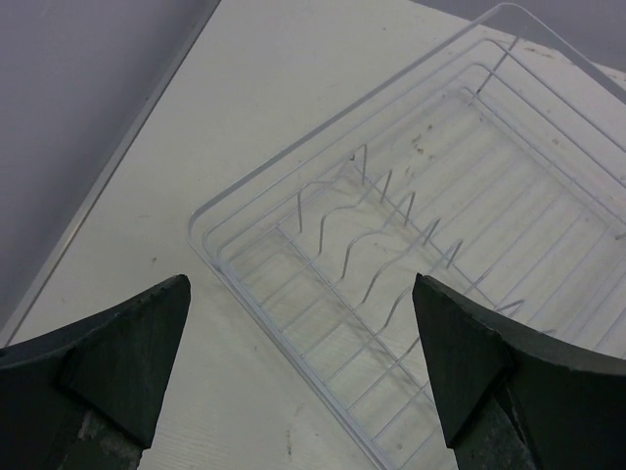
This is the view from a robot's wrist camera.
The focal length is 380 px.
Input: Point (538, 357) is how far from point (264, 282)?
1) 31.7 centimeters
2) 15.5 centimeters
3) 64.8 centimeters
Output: 1
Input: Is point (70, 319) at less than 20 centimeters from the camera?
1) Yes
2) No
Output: 2
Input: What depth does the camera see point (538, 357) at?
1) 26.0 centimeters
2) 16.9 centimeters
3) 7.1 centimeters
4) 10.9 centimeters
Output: 3
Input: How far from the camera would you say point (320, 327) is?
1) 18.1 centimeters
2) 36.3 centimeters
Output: 2
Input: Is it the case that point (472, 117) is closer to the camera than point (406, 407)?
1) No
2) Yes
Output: 1
